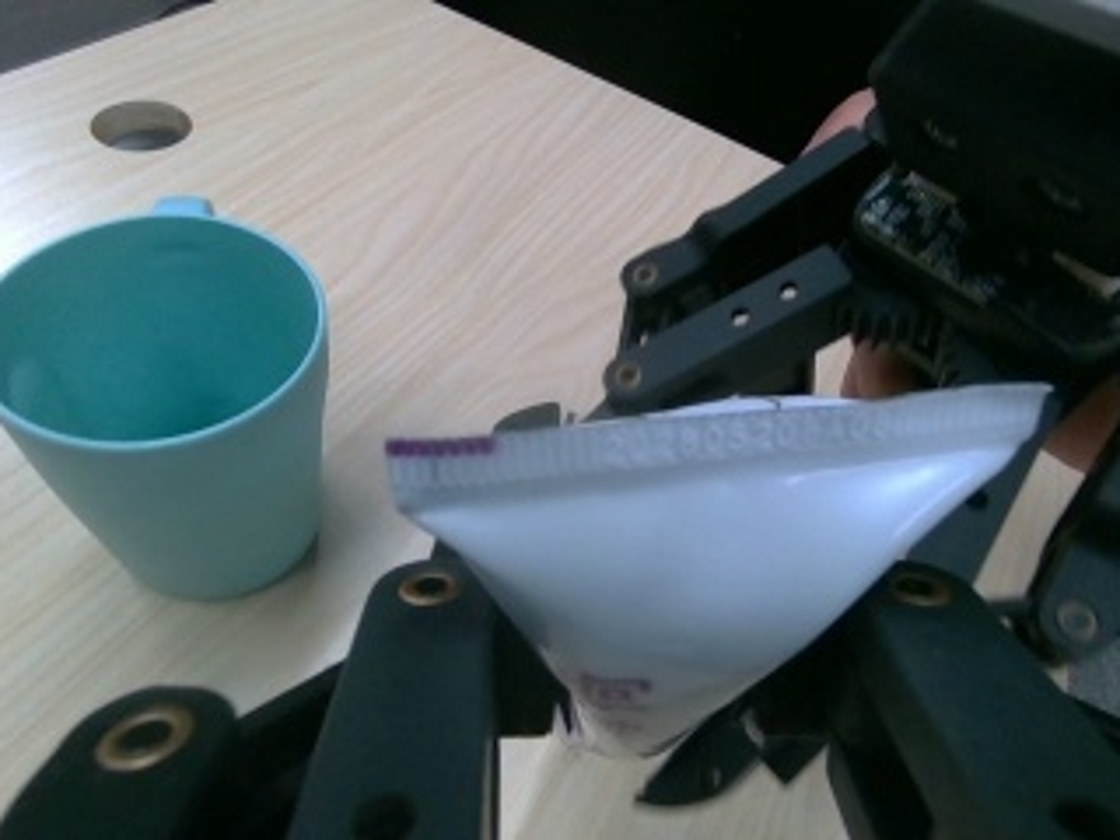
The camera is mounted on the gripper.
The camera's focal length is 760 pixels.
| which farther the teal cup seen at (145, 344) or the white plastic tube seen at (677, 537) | teal cup |
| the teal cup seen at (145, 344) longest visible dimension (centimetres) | 12.4 |
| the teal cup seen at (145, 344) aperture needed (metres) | 0.087 |
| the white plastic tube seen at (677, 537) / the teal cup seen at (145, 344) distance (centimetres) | 24.1 |
